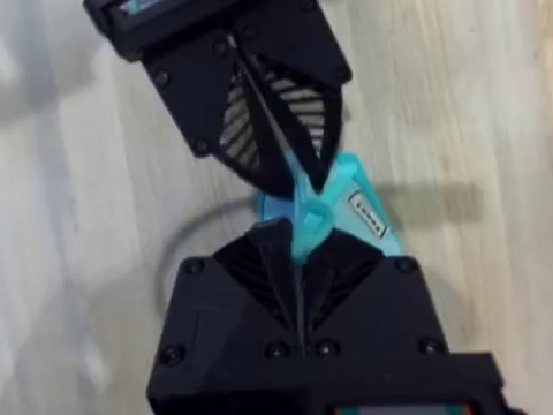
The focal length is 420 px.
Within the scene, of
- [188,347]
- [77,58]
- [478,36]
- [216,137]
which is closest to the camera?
[188,347]

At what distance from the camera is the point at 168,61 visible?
7.85 inches

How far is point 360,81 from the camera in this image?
0.309 m

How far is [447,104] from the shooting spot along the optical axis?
304 mm

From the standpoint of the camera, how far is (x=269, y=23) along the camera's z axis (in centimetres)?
19.8

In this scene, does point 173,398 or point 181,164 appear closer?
point 173,398

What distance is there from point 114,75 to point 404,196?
0.236 meters

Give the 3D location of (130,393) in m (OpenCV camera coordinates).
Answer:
(-0.113, 0.144, 0.334)

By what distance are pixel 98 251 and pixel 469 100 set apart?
30.2cm

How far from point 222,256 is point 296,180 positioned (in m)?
0.076

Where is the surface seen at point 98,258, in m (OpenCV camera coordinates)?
(-0.136, 0.039, 0.331)

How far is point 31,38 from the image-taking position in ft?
1.072

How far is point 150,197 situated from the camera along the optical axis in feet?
1.068

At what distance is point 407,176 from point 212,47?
0.176m

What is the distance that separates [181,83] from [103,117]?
15.2 centimetres

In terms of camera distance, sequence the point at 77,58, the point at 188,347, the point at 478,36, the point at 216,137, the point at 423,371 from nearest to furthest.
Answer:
the point at 423,371, the point at 188,347, the point at 216,137, the point at 478,36, the point at 77,58

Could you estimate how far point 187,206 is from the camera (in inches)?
12.73

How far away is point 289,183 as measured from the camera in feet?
0.742

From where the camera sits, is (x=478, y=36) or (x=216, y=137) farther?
(x=478, y=36)

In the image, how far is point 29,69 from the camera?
0.328 m

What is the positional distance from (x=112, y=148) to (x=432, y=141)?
241 mm

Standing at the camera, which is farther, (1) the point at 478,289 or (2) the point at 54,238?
(2) the point at 54,238

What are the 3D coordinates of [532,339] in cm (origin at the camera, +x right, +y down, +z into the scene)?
(19.0, 9.8, 30.5)
